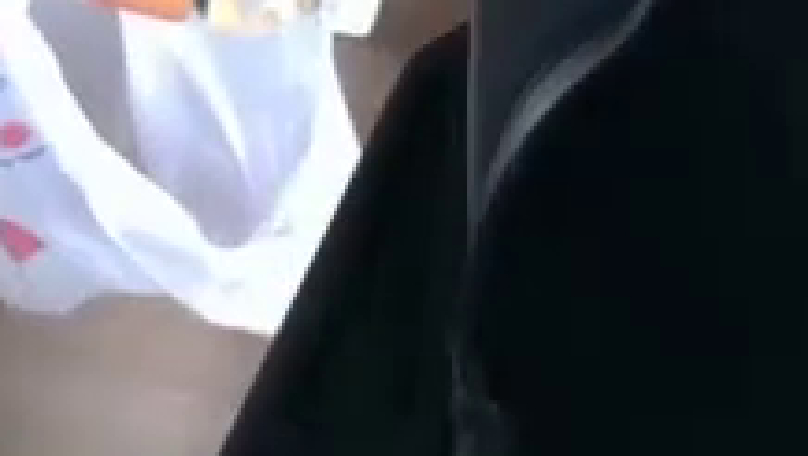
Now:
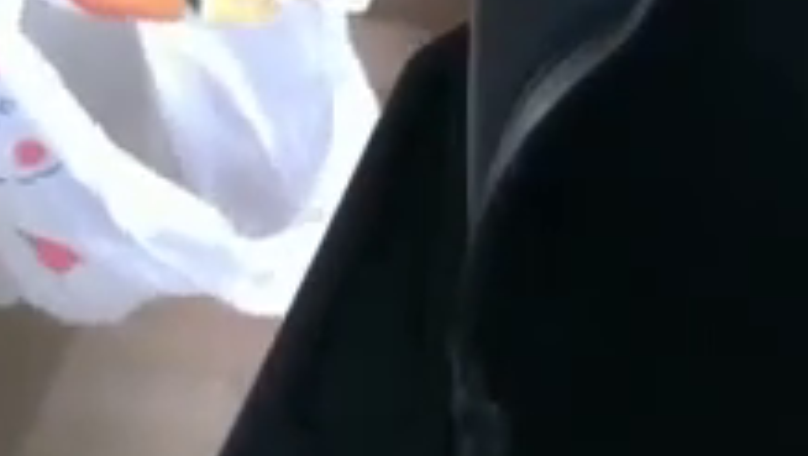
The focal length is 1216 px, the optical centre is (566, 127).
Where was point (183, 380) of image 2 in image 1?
[102, 373]
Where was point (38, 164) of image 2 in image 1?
[20, 148]
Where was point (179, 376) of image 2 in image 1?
[99, 369]
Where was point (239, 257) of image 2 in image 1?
[210, 264]
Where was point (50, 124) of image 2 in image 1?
[40, 108]
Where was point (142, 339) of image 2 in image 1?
[69, 329]
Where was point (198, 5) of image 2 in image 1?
[205, 8]
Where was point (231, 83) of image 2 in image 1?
[208, 88]
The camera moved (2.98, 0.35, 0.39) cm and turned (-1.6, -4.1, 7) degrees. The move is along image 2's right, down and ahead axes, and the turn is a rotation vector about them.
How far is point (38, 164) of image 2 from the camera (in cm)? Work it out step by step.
Match in image 1: (20, 148)
Lens distortion: small
Without the rotation = (20, 148) rotated by (1.6, 4.1, -7) degrees = (126, 173)
Shift in x = 126 − 38 = 88 px
Pixels from centre = 126 − 566 = -440 px
Depth = (focal length × move right − pixels from centre × move ahead) ÷ shift = (1216 × 2.98 − (-440) × 0.39) ÷ 88 = (3623.68 − (-171.6)) ÷ 88 = 3795.28 ÷ 88 = 43.1 cm
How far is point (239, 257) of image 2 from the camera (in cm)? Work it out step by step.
Match in image 1: (210, 264)
Lens distortion: small
Without the rotation = (210, 264) rotated by (1.6, 4.1, -7) degrees = (320, 264)
Shift in x = 320 − 239 = 81 px
Pixels from centre = 320 − 566 = -246 px
Depth = (focal length × move right − pixels from centre × move ahead) ÷ shift = (1216 × 2.98 − (-246) × 0.39) ÷ 81 = (3623.68 − (-95.94)) ÷ 81 = 3719.62 ÷ 81 = 45.9 cm
